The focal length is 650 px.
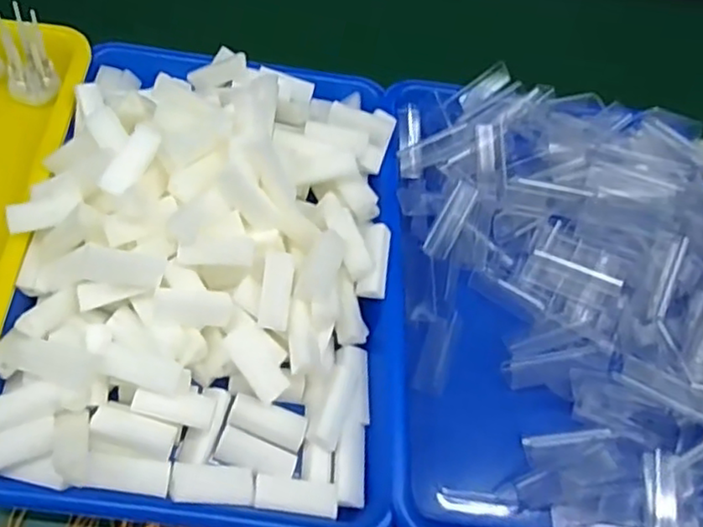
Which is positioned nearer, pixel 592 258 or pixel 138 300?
pixel 138 300

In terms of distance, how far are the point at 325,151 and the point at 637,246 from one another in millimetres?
216

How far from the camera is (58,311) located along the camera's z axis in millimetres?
366

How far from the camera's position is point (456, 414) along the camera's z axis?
1.422ft

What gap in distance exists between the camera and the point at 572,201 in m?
0.482

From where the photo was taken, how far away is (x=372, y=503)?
1.246ft

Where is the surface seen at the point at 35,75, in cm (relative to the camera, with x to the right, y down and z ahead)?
(-23.3, -13.8, 43.7)

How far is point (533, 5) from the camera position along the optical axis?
162.2cm

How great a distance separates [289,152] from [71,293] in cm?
16.2

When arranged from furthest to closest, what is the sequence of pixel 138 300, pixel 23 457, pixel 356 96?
pixel 356 96
pixel 138 300
pixel 23 457

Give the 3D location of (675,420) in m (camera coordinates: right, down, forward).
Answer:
(0.190, 0.091, 0.436)

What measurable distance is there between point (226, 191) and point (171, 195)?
0.112ft

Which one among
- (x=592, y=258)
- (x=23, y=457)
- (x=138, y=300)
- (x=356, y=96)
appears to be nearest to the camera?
(x=23, y=457)

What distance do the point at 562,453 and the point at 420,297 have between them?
0.400 feet

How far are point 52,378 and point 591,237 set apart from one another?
1.193 ft

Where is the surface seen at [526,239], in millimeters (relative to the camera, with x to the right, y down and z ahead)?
(117, -19, 470)

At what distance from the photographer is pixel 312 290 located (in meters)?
0.384

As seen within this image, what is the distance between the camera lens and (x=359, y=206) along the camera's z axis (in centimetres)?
43.7

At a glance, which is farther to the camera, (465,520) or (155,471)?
(465,520)

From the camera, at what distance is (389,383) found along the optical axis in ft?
1.322

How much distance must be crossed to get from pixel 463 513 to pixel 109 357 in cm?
22.2

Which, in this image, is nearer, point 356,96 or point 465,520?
point 465,520

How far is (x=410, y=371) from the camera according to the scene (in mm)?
429
